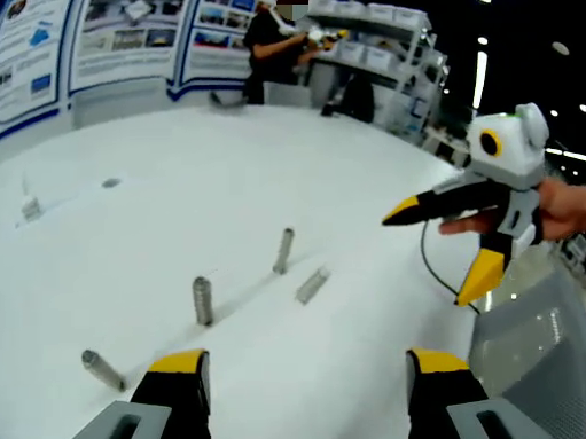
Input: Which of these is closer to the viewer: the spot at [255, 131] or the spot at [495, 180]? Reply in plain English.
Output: It looks like the spot at [495, 180] is nearer.
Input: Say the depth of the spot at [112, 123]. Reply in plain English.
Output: 66.8 cm, roughly.
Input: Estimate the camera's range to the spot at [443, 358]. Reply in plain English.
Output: It's roughly 7.6 cm from the lens.
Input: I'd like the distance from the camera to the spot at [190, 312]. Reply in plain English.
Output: Its depth is about 20.9 cm.
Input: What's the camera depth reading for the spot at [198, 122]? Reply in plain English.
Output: 76.1 cm.
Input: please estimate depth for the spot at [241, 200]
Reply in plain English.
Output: 39.3 cm, roughly.
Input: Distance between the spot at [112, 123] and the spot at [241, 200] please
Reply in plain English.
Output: roughly 72.5 cm
